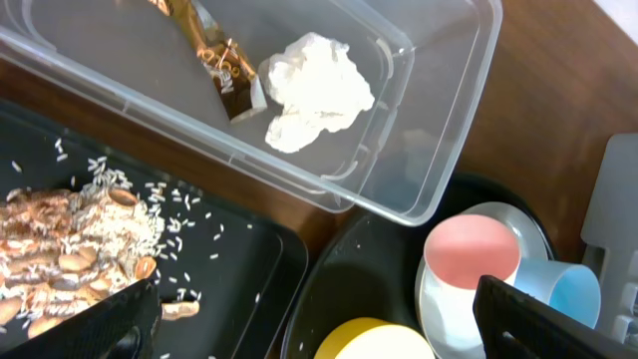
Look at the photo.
Input: Robot, how far are your fingertips from the tray at (246, 282)? In centimeters, please.
Output: Approximately 20.0 centimetres.
Input: Robot, how far are your fingertips from the blue cup? In centimeters, please.
Output: Approximately 33.6 centimetres.
